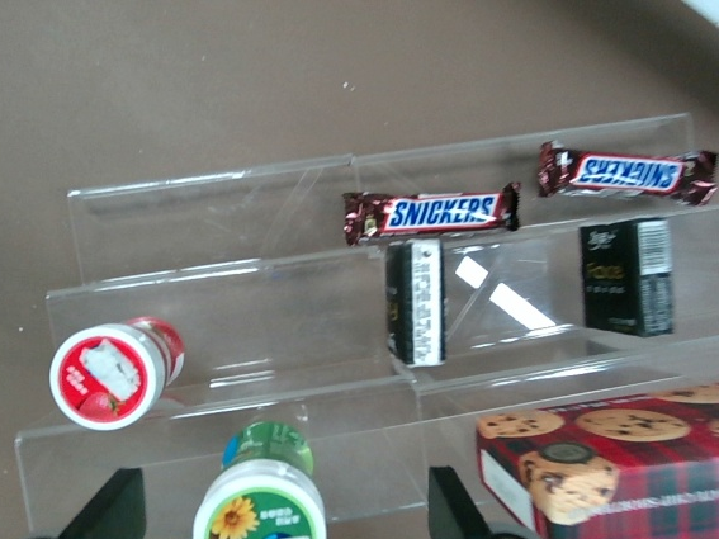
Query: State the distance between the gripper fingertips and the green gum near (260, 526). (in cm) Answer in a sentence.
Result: The distance from the fingertips to the green gum near (260, 526) is 5.6 centimetres.
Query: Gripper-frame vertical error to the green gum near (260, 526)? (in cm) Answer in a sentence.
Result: The up/down offset of the green gum near (260, 526) from the tool axis, in the gripper's frame, is 4.1 centimetres down.
